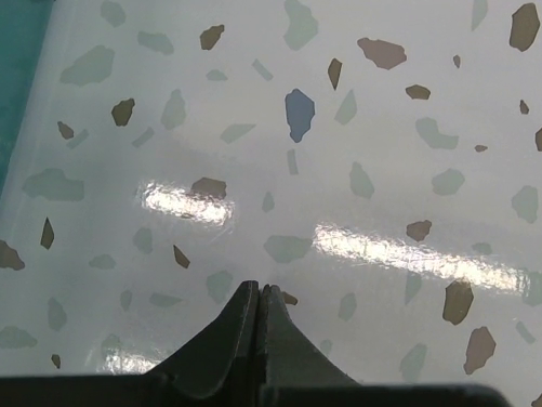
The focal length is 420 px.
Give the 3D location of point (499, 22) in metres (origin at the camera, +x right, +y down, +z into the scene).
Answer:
(0.096, -0.077, 0.177)

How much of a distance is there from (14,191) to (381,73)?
0.16 m

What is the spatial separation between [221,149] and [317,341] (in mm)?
90

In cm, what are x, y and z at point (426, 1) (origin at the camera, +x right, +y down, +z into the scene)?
(6.6, -8.5, 17.8)

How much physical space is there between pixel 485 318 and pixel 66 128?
194mm

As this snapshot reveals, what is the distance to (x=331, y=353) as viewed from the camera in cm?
17.4

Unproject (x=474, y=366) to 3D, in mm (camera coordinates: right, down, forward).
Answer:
(86, 69, 172)

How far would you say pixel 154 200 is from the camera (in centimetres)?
17.8

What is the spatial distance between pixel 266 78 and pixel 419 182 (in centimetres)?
7.7

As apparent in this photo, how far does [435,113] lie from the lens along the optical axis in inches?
6.94

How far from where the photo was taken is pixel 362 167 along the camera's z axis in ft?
0.58

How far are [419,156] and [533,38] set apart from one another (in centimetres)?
7.0

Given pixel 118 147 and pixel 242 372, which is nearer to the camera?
pixel 242 372

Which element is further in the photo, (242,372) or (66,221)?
(66,221)

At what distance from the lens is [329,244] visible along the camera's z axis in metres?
0.18

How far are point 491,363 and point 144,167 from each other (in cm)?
16.8

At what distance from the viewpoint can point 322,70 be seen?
0.586ft

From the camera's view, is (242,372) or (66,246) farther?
(66,246)

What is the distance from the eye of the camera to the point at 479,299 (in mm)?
173

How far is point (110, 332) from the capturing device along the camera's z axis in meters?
0.18

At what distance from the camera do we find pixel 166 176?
0.18m
